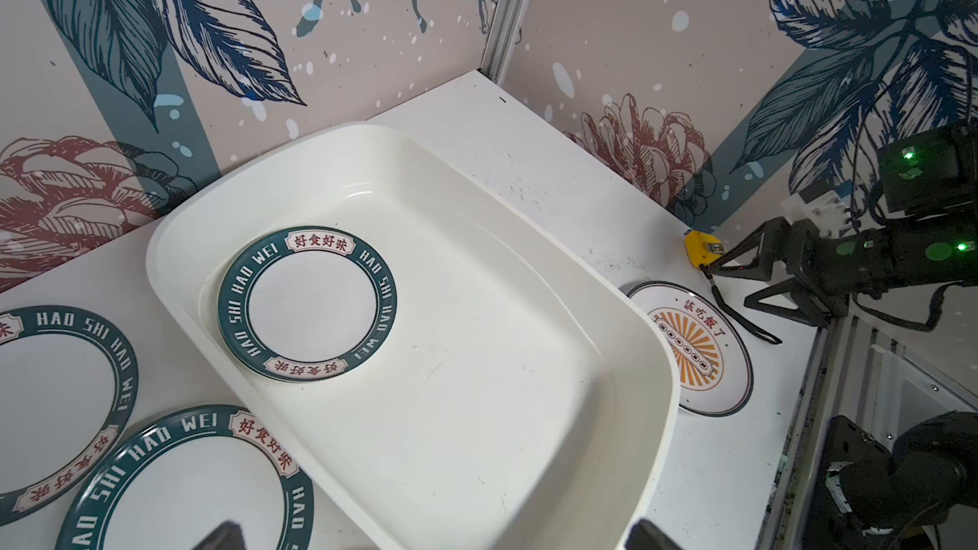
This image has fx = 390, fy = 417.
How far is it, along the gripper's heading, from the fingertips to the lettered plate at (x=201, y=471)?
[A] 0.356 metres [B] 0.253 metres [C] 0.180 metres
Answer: [C]
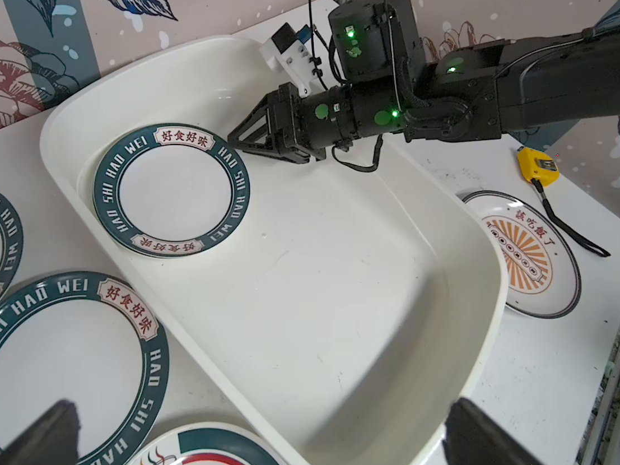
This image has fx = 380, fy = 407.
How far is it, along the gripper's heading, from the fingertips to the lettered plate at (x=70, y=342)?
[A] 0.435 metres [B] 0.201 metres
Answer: [B]
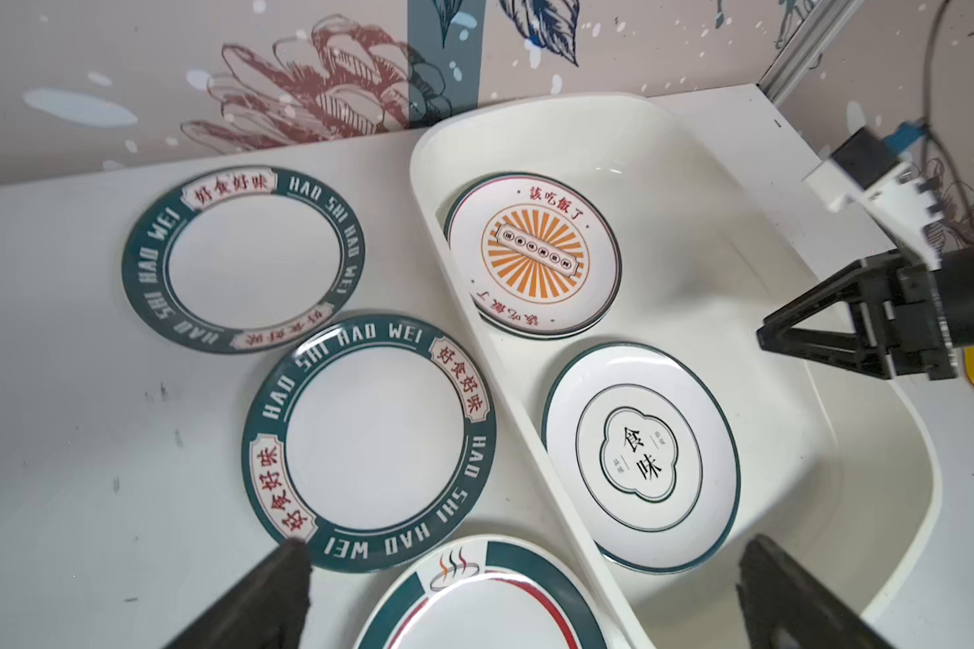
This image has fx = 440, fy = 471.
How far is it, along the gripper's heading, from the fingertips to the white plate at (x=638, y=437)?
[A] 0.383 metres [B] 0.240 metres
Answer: [B]
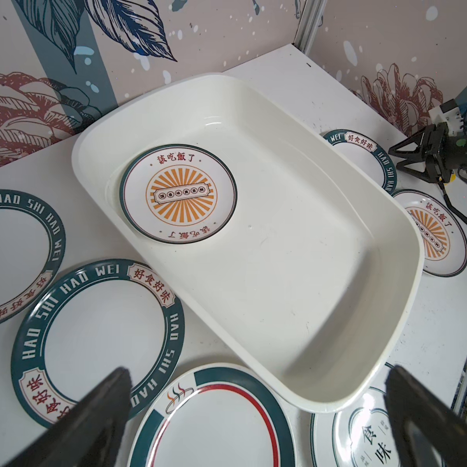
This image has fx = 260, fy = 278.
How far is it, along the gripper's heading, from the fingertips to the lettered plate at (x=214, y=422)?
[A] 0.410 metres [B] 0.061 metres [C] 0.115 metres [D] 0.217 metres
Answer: [C]
